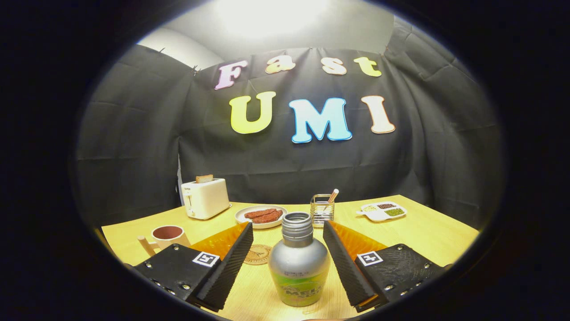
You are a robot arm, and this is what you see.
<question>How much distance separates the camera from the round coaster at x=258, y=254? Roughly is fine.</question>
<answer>I'd estimate 0.28 metres.</answer>
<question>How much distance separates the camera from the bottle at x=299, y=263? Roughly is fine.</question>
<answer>I'd estimate 0.10 metres.</answer>
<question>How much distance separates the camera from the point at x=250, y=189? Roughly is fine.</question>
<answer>I'd estimate 0.80 metres.</answer>
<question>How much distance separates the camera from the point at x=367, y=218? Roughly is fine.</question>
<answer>I'd estimate 0.41 metres.</answer>
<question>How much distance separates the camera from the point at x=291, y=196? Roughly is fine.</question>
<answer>I'd estimate 0.76 metres.</answer>
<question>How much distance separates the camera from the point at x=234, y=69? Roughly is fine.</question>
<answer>I'd estimate 0.83 metres.</answer>
